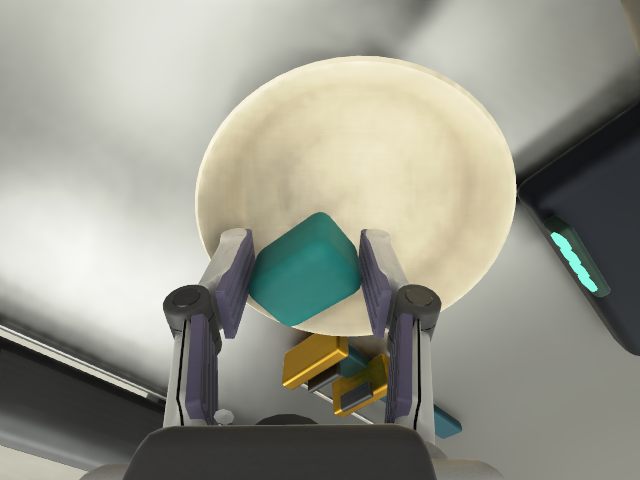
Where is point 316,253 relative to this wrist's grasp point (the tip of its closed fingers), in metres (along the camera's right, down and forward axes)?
(0.005, -0.007, -0.026)

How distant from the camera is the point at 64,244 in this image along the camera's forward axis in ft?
0.62

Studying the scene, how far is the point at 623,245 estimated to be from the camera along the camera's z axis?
0.16m

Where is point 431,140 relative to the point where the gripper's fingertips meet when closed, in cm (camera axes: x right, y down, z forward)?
(5.8, -5.8, 0.5)

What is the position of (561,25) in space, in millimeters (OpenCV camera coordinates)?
(106, -94, 133)

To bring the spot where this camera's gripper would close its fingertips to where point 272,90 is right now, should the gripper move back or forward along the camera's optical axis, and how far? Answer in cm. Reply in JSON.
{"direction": "back", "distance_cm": 3.3}

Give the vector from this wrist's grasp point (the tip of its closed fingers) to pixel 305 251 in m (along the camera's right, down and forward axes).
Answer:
(0.001, -0.007, -0.024)

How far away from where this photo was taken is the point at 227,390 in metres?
0.28

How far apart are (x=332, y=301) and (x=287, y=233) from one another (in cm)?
3.6

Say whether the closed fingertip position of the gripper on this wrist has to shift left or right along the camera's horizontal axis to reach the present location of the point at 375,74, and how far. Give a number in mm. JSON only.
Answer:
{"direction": "right", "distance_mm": 26}

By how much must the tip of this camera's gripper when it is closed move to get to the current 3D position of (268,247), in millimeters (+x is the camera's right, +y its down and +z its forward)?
(-17, -8, 1)

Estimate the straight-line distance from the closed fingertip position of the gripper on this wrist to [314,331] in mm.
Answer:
52

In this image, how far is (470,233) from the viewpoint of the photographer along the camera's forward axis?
14.8cm

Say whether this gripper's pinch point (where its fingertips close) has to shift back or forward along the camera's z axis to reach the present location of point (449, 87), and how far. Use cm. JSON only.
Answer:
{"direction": "back", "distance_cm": 3.6}

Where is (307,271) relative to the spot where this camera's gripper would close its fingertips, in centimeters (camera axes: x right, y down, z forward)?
(0.1, 0.0, -2.3)

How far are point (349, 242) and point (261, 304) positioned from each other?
0.05 m

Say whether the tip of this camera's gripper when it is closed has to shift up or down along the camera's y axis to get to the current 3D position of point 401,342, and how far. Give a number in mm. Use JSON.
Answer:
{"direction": "down", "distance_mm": 17}

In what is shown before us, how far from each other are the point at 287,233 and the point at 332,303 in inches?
1.43

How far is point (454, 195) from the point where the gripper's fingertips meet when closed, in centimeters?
8.3

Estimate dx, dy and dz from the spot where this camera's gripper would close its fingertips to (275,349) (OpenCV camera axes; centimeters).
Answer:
(-3.0, 7.7, 11.1)
